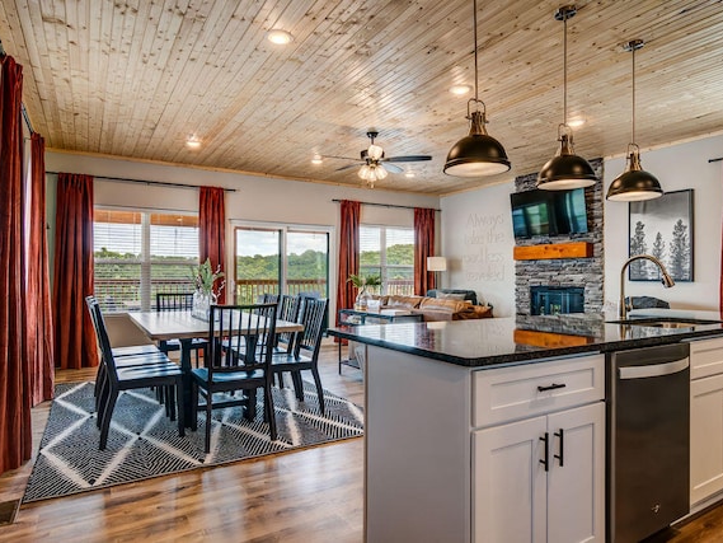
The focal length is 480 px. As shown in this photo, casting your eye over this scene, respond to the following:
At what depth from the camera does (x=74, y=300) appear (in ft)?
19.9

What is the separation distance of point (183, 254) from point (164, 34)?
418 centimetres

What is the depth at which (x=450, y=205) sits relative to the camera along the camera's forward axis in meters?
9.12

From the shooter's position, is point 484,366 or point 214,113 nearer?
point 484,366

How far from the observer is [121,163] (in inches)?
255

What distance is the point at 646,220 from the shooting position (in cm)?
595

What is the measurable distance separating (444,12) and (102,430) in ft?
11.3

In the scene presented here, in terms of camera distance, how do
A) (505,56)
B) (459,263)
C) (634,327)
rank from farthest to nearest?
(459,263), (505,56), (634,327)

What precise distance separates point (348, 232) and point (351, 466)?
5.44 metres

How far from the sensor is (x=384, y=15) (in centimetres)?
292

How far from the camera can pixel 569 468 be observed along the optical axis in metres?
1.80

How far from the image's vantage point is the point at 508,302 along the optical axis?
795 cm

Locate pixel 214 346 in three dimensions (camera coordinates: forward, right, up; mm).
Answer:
(3379, -1034, -526)

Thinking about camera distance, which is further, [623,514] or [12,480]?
[12,480]

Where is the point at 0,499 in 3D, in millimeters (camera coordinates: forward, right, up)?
(2571, -1918, -1209)

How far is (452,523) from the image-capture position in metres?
1.61

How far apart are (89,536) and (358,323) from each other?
404cm

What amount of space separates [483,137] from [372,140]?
3372 mm

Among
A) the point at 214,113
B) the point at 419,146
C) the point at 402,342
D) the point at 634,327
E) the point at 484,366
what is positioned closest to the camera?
the point at 484,366

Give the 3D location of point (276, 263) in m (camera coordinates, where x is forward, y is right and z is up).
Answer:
(7.68, -1.36, 0.12)

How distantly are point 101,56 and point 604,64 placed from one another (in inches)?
146

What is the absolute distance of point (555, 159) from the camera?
267 cm

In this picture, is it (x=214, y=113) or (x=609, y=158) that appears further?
(x=609, y=158)
